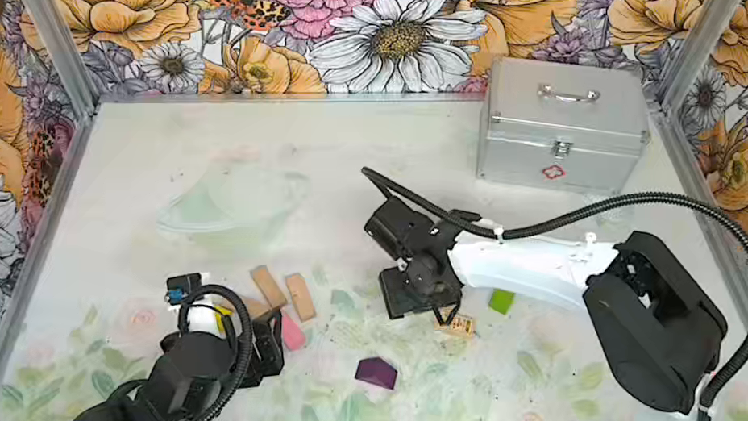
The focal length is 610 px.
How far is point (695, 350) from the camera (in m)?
0.515
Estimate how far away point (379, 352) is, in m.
0.911
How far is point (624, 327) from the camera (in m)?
0.497
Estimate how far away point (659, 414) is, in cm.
52.8
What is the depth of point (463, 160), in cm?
111.5
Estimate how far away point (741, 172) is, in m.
1.064
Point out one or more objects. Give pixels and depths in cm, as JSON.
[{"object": "purple wood block", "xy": [378, 371], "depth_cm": 88.3}]
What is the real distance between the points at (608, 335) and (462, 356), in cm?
41.7
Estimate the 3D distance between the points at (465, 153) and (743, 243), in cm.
62.1
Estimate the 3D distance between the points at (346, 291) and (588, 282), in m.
0.502
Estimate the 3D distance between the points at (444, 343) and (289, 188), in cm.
38.5
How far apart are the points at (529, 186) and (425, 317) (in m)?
0.345
